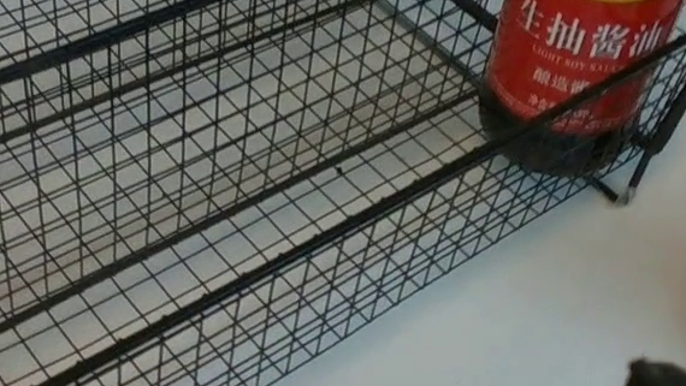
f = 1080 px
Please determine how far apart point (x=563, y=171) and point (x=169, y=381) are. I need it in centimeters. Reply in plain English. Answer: Roughly 18 centimetres in a straight line.
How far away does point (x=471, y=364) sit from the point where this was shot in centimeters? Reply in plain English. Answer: Point (x=471, y=364) sits about 44 centimetres away.
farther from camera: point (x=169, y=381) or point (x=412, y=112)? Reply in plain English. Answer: Point (x=412, y=112) is farther.
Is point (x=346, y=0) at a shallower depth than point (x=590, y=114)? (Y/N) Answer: N
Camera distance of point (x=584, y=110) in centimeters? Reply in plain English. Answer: Its depth is about 41 centimetres.
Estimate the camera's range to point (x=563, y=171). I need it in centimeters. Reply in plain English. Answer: Around 45 centimetres.
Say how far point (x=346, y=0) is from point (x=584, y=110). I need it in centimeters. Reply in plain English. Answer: Around 21 centimetres.
